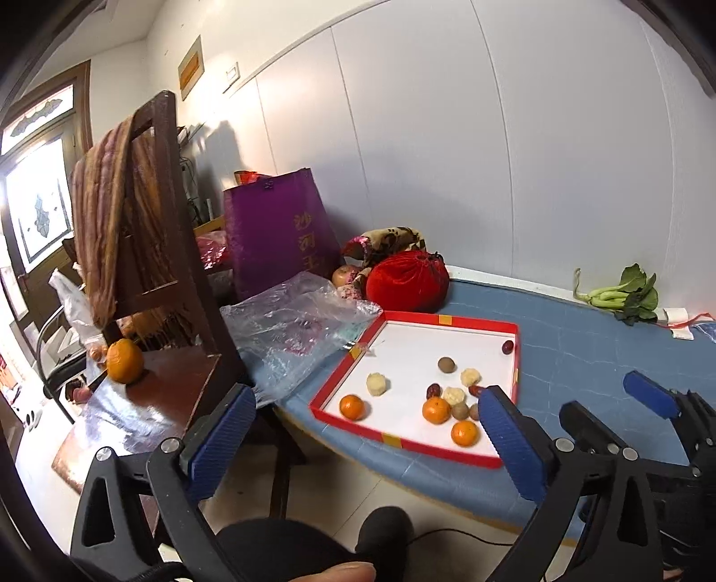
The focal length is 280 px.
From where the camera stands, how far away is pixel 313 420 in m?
0.371

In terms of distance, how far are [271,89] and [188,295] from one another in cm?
77.0

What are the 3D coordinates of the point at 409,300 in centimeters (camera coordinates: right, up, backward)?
(8.5, 1.3, -51.2)

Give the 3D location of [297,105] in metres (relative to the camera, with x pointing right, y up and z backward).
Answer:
(-0.204, 0.615, -0.659)

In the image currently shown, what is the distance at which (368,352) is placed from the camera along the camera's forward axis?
471 millimetres

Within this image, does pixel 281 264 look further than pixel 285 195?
Yes

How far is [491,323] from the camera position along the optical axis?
43.7cm

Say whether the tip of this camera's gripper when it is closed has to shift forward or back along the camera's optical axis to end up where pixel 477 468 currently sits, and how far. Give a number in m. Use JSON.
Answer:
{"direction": "forward", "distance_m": 0.122}

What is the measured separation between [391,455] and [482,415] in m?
0.235

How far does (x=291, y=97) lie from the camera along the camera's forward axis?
0.654 metres

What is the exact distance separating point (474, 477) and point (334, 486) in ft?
1.548

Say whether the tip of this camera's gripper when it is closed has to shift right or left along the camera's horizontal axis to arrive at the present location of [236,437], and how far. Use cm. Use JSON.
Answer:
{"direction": "left", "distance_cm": 4.8}

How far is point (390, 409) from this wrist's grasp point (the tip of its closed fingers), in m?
0.248

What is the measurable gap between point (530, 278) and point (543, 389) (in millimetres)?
316

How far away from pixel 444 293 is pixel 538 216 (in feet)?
0.878

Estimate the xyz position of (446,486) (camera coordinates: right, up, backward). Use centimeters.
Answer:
(9.1, -19.9, -24.7)

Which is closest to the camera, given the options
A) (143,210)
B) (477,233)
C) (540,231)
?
(143,210)

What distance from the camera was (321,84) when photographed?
576 millimetres

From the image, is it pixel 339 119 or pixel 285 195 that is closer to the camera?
pixel 285 195

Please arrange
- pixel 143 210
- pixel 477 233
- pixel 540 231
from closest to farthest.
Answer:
pixel 143 210 < pixel 540 231 < pixel 477 233

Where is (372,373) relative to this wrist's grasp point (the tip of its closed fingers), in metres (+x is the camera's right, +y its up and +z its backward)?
(0.013, -0.069, -0.293)

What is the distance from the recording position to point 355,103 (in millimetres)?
563

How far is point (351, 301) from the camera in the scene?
544mm

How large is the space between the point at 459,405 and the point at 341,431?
0.158 m

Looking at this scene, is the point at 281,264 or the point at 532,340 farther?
the point at 281,264

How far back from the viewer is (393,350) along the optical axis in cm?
46.3

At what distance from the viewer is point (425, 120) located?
49.8 centimetres
